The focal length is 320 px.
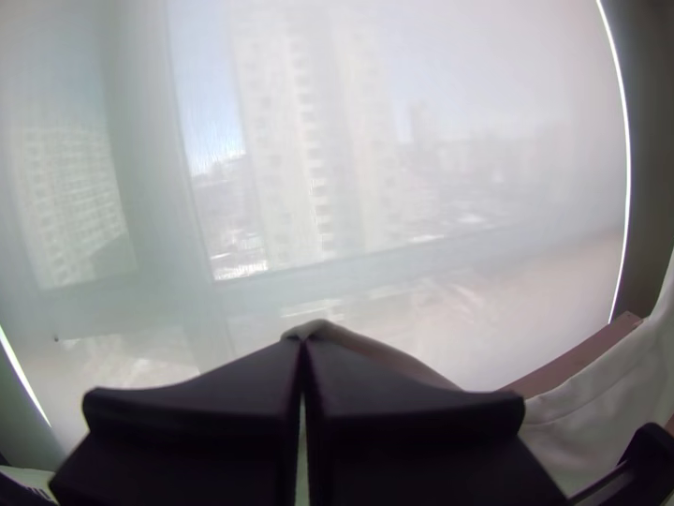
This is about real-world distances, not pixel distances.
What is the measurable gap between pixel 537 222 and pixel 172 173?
0.795m

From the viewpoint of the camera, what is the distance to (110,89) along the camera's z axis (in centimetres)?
41.4

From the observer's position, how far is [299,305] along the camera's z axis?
0.610 m

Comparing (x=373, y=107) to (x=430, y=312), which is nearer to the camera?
(x=373, y=107)

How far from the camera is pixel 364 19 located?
476 mm

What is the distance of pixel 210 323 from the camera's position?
1.908 ft

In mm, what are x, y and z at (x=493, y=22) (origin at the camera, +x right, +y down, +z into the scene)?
(365, -507, 518)

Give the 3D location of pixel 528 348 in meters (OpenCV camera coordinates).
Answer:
(0.564, 0.268, 0.792)

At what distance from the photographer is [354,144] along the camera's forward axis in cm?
54.3

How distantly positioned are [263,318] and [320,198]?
25.2cm

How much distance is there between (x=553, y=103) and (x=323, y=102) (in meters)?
0.579

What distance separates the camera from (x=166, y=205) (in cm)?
50.2

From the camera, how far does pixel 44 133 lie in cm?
39.4

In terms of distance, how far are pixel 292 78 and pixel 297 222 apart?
10.03 inches

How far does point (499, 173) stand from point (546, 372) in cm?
41.7

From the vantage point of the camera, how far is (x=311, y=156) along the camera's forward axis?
0.534 m

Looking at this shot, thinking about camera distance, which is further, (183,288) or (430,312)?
(430,312)

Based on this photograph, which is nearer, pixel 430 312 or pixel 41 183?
pixel 41 183

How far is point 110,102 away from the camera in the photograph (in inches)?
16.61

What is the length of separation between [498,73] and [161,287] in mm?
815

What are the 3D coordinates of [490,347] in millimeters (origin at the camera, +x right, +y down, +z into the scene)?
(408, 240, 753)
